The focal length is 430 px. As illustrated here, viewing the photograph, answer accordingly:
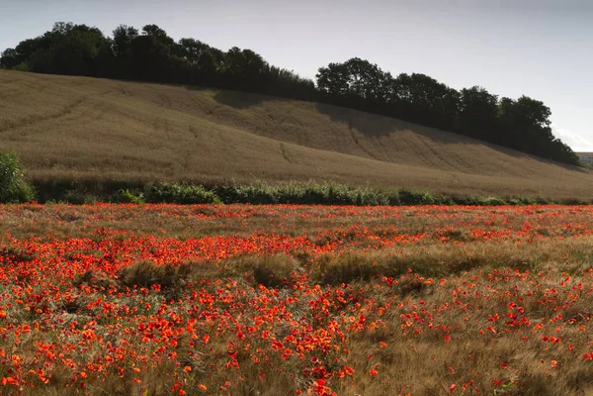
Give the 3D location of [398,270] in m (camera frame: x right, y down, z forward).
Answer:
(2.19, 1.55, 9.18)

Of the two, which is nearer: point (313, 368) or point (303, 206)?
point (313, 368)

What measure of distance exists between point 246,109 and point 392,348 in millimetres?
72877

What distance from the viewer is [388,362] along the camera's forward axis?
4.78 metres

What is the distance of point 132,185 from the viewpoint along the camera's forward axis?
1099 inches

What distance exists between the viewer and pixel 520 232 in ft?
49.4

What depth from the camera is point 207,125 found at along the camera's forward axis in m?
56.5

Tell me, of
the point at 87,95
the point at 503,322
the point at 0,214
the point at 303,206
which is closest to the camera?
the point at 503,322

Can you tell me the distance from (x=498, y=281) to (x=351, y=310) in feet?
11.2

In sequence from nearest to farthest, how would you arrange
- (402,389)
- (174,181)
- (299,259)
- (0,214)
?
(402,389) → (299,259) → (0,214) → (174,181)

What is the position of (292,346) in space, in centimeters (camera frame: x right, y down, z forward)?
(-5, 169, 489)

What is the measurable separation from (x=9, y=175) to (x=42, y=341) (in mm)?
21549

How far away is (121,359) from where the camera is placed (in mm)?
4035

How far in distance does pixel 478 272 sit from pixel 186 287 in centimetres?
590

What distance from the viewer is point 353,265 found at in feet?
29.6

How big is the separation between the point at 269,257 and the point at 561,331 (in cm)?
546

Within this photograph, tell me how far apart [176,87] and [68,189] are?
186 ft

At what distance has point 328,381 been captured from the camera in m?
4.17

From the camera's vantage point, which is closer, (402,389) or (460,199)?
(402,389)

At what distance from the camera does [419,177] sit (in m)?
45.4

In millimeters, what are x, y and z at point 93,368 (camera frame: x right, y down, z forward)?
(-1822, 1529, 3850)

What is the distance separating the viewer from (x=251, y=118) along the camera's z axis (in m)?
70.8

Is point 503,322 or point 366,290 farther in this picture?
point 366,290
